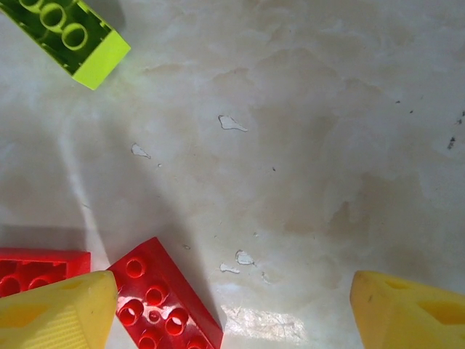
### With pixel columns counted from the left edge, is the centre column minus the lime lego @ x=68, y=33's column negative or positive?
positive

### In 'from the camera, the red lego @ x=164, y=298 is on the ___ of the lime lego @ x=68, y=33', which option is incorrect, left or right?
left

